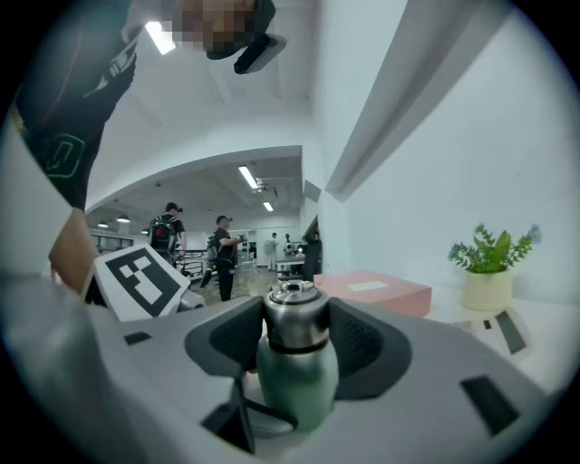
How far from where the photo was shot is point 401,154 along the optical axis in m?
0.454

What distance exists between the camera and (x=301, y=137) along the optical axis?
1521 mm

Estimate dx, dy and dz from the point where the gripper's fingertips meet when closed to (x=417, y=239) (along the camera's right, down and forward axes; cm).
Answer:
(48.4, -1.8, 32.2)

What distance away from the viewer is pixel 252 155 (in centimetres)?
163.9

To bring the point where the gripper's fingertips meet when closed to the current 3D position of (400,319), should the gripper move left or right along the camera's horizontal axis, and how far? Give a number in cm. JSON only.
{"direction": "right", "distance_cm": 5.9}

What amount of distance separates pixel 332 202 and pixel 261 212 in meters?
4.010

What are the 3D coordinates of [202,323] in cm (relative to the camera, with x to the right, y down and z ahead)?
(-4.3, 4.4, 5.0)

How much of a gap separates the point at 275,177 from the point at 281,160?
697 millimetres

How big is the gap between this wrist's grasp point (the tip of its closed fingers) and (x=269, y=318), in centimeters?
2.4

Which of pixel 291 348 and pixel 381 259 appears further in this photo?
pixel 381 259

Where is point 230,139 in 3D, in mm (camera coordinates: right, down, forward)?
(-869, -1242, 1551)

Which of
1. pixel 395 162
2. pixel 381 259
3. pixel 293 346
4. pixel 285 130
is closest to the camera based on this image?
pixel 293 346

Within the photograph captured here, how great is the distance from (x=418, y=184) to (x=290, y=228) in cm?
457.6

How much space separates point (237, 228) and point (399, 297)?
5.190 m

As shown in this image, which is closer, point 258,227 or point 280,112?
point 280,112

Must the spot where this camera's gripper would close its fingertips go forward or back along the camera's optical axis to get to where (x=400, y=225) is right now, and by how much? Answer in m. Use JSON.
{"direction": "forward", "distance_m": 0.425}

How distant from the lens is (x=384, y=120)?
0.479m

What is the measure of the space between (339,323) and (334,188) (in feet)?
4.357

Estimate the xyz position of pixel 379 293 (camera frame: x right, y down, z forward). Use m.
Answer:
(0.177, 0.131, 0.246)

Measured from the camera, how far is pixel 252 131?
1550 millimetres

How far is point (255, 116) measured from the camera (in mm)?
1582

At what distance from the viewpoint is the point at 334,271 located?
1.189 meters

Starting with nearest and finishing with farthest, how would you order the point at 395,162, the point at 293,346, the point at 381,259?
the point at 293,346, the point at 395,162, the point at 381,259

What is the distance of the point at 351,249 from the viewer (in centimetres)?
112.2

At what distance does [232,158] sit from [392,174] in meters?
1.863

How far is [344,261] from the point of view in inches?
46.67

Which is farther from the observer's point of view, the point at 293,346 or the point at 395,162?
the point at 395,162
